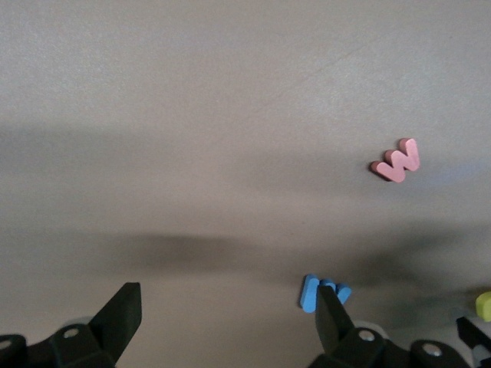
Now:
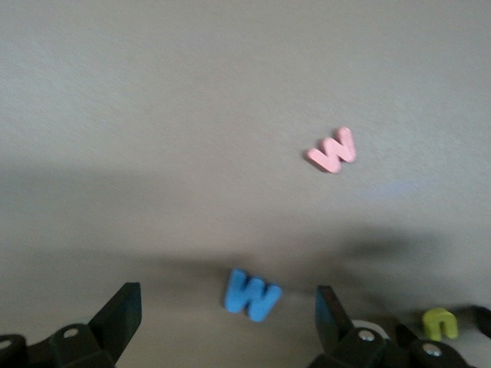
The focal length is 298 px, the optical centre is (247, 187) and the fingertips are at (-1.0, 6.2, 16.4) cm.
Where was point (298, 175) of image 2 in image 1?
[364, 186]
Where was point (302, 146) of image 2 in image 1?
[367, 158]
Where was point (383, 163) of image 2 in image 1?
[445, 168]
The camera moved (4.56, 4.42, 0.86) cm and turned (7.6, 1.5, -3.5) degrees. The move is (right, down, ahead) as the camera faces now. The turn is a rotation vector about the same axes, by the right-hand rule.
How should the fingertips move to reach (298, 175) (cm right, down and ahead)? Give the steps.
In image 1: (364, 186)
Lens distortion: small
With the camera's turn undone = (364, 186) rotated by (-7.6, -1.5, 3.5) degrees = (355, 232)
Shift in x = 355 - 298 = 57 px
Pixels from centre = 355 - 247 = 108 px
Depth = (focal length * move right - pixels from centre * move ahead) / shift = (298 * 4.56 - 108 * 0.86) / 57 = (1358.88 - 92.88) / 57 = 1266 / 57 = 22.2 cm
Right of the camera = (x - centre x) * depth / focal length = (298 - 247) * 22.2 / 298 = 3.8 cm
Down from the camera = (y - centre y) * depth / focal length = (175 - 187) * 22.2 / 298 = -0.9 cm
From the fingertips = (right, down, depth) - fingertips = (3.8, -0.9, 22.2) - (-1.0, 6.2, 16.4) = (4.8, -7.1, 5.8) cm
Between the fingers? no
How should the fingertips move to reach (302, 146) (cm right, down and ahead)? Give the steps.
In image 1: (367, 158)
Lens distortion: small
With the camera's turn undone = (367, 158) rotated by (-7.6, -1.5, 3.5) degrees = (358, 205)
Shift in y = 205 - 146 = 59 px
Pixels from centre = 205 - 187 = 18 px
Depth = (focal length * move down - pixels from centre * move ahead) / shift = (298 * 4.42 - 18 * 0.86) / 59 = (1317.16 - 15.48) / 59 = 1301.68 / 59 = 22.1 cm
Right of the camera = (x - centre x) * depth / focal length = (302 - 247) * 22.1 / 298 = 4.1 cm
Down from the camera = (y - centre y) * depth / focal length = (146 - 187) * 22.1 / 298 = -3.0 cm
From the fingertips = (right, down, depth) - fingertips = (4.1, -3.0, 22.1) - (-1.0, 6.2, 16.4) = (5.1, -9.2, 5.7) cm
Between the fingers? no
